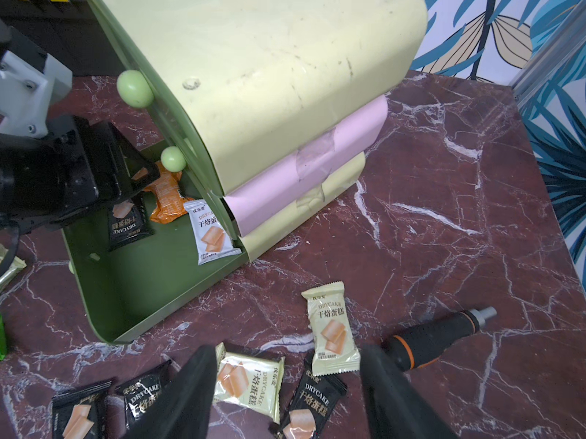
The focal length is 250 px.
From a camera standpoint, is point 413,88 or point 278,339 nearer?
point 278,339

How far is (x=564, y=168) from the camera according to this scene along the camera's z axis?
1.456 ft

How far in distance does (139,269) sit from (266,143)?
254 mm

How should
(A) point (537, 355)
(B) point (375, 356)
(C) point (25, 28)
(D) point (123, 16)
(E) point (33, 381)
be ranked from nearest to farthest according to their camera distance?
(B) point (375, 356)
(D) point (123, 16)
(E) point (33, 381)
(A) point (537, 355)
(C) point (25, 28)

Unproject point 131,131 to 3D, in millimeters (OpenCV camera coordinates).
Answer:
(-272, -138, 406)

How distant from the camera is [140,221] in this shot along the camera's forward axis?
0.320 meters

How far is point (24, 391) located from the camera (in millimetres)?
251

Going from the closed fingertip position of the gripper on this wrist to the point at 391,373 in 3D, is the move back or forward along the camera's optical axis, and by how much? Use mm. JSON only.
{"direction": "back", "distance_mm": 19}

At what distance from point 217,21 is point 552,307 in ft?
1.566

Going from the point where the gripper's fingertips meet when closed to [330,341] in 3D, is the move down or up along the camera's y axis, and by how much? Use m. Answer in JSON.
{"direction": "down", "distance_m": 0.076}

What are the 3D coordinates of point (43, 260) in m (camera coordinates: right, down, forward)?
(-0.320, 0.049, 0.308)

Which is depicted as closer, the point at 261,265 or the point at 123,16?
the point at 123,16

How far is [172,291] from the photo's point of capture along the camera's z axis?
0.980ft

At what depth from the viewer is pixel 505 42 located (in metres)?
0.487

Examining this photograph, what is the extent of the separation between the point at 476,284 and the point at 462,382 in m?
0.116

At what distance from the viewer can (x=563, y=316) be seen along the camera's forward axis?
32.5 cm

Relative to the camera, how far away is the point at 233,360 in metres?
0.264

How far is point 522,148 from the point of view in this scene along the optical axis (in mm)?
447

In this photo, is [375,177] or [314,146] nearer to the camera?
[314,146]

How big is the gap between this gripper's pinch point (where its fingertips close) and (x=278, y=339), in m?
0.211

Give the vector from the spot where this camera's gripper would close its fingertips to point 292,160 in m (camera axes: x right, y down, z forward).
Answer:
(0.001, -0.096, 0.114)

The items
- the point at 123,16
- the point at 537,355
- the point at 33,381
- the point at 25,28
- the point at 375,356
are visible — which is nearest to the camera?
the point at 375,356

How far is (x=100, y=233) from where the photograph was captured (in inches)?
12.47

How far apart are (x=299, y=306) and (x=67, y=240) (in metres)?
0.259

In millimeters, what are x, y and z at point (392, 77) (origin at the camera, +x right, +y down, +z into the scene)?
(83, -111, 206)

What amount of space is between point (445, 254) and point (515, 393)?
0.509 feet

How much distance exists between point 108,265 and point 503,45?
768 millimetres
